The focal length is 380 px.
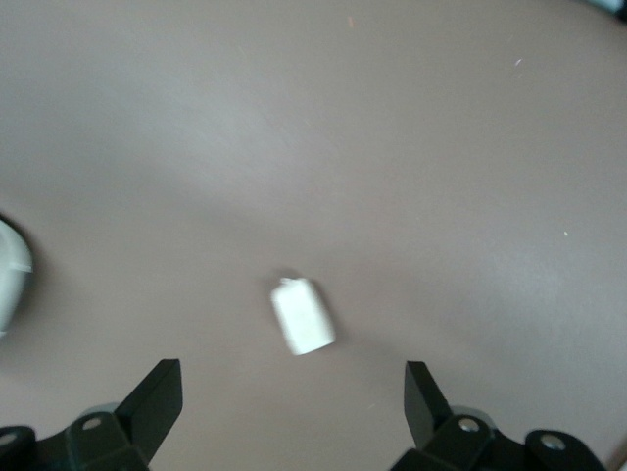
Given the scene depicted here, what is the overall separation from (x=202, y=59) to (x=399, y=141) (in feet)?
0.654

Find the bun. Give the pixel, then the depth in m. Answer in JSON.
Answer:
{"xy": [304, 316], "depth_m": 0.365}

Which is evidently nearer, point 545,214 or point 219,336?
point 545,214

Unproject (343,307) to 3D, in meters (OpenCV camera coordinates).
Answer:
(0.026, 0.065, 0.366)

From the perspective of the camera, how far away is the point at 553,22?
326 millimetres

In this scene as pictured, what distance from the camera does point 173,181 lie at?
367 mm

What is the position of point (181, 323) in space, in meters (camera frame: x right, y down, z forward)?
(-0.135, 0.084, 0.380)

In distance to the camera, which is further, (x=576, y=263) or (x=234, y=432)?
(x=234, y=432)

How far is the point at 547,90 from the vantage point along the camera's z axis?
0.332m

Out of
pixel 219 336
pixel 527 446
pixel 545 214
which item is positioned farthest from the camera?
pixel 219 336

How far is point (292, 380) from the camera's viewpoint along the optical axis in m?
0.377

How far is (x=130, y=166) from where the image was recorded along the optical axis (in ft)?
1.210

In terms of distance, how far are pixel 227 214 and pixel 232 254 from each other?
39 mm

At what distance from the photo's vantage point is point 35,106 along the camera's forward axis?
1.216ft

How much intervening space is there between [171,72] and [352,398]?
360 mm

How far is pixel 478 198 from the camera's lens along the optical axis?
346 mm

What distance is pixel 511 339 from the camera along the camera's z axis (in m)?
0.356

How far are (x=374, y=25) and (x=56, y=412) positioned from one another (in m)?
0.503
